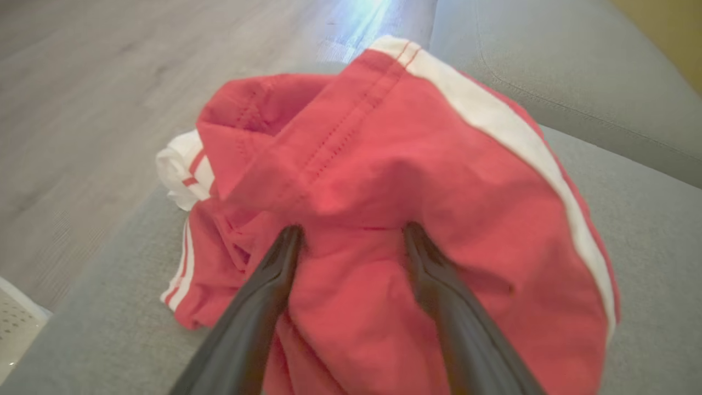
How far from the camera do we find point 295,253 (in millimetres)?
91

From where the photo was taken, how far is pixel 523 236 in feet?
0.262

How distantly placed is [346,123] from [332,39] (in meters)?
1.172

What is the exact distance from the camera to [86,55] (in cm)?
79.1

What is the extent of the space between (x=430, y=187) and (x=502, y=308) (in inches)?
1.67

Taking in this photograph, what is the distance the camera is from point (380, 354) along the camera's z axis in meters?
0.080

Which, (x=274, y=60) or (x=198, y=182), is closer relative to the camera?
(x=198, y=182)

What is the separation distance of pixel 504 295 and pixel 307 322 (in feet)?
0.200

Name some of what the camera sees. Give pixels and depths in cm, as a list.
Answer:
- grey seat cushion [647,219]: 21.7 cm
- garment [384,137]: 8.9 cm

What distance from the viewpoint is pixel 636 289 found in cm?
17.4

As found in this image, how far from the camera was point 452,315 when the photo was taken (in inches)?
2.70

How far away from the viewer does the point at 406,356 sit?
8.3 centimetres

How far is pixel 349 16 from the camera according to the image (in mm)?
1191

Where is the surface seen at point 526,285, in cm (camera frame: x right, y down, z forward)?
(5.2, 2.2, 7.8)

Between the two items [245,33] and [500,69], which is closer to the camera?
[500,69]

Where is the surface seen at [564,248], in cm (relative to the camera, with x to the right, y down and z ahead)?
(6.6, 1.2, 8.1)

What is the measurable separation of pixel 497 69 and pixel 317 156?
18.29 inches
